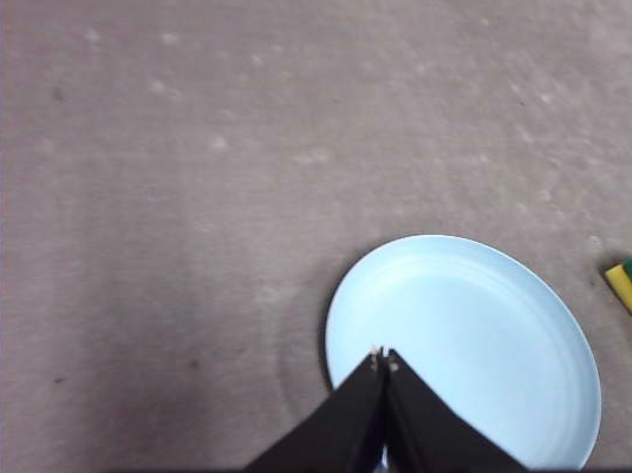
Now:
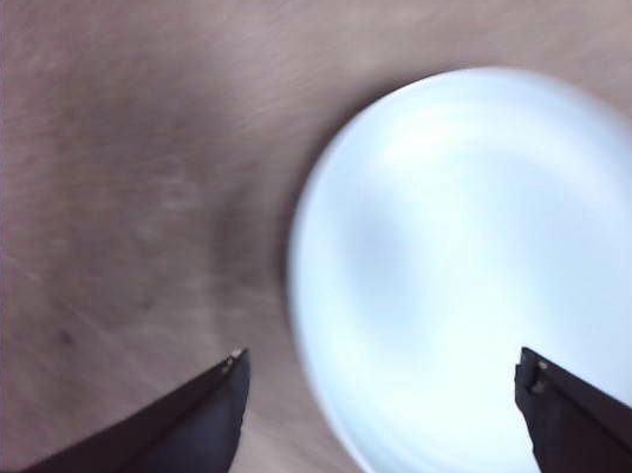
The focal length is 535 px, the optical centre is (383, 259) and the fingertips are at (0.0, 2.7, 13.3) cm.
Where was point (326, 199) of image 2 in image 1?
[348, 297]
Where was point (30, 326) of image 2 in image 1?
[175, 357]
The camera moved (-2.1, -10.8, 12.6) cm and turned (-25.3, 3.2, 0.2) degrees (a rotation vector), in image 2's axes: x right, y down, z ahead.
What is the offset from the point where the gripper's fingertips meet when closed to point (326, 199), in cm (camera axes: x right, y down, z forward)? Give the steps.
Same point in image 1: (348, 297)
Lens distortion: small
Without the rotation = (348, 297) rotated by (25.3, -3.2, -0.2) degrees = (314, 51)
Disparity in y = 51 − 199 = -148 px
Pixels from centre = 51 − 259 = -208 px
Depth = (focal length × move down − pixels from centre × move ahead) / disparity = (535 × (-10.8) − (-208) × 12.6) / (-148) = (-5778 − (-2620.8)) / (-148) = -3157.2 / (-148) = 21.3 cm
Right of the camera = (x − centre x) × depth / focal length = (326 − 383) × 21.3 / 535 = -2.3 cm
Down from the camera = (y − centre y) × depth / focal length = (199 − 259) × 21.3 / 535 = -2.4 cm
Offset = (right, down, depth) − fingertips = (-2.3, -2.4, 21.3) − (0.0, 2.7, 13.3) = (-2.3, -5.1, 8.0) cm
Would closing now pinch that exact spot? no
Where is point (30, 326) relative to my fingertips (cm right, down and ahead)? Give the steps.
Same point in image 1: (175, 357)
Lens distortion: small
Without the rotation = (175, 357) rotated by (25.3, -3.2, -0.2) degrees = (135, 117)
Disparity in y = 117 − 326 = -209 px
Pixels from centre = 117 − 259 = -142 px
Depth = (focal length × move down − pixels from centre × move ahead) / disparity = (535 × (-10.8) − (-142) × 12.6) / (-209) = (-5778 − (-1789.2)) / (-209) = -3988.8 / (-209) = 19.1 cm
Right of the camera = (x − centre x) × depth / focal length = (30 − 383) × 19.1 / 535 = -12.6 cm
Down from the camera = (y − centre y) × depth / focal length = (326 − 259) × 19.1 / 535 = 2.4 cm
Offset = (right, down, depth) − fingertips = (-12.6, 2.4, 19.1) − (0.0, 2.7, 13.3) = (-12.6, -0.3, 5.8) cm
Would closing now pinch that exact spot? no
